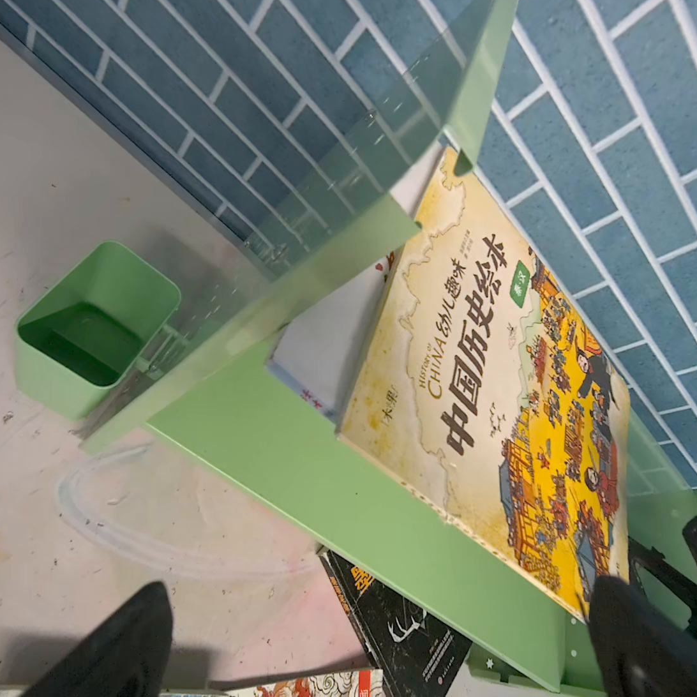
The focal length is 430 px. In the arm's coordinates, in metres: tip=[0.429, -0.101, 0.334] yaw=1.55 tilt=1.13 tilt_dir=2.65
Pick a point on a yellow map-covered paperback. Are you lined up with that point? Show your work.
Yellow map-covered paperback: pixel (487, 411)
Where the gripper would land if lowered vertically: (51, 593)
Error right in the picture ≈ 0.111 m
Error up in the picture ≈ 0.074 m
Picture right, in the arm's axes = (cos(yaw), sin(yaw)) = (cos(1.55), sin(1.55)) = (0.021, 1.000)
Picture up, in the arm's axes = (-sin(yaw), cos(yaw)) = (-1.000, 0.021)
Move = error right * picture right + error up * picture up = 0.111 * (0.021, 1.000) + 0.074 * (-1.000, 0.021) = (-0.072, 0.113) m
New position = tip + move = (0.429, -0.101) + (-0.072, 0.113) = (0.357, 0.012) m
Length of the move = sqrt((-0.072)^2 + 0.113^2) = 0.134 m
Lined up (within 0.02 m)? 0.134 >= 0.02, so no
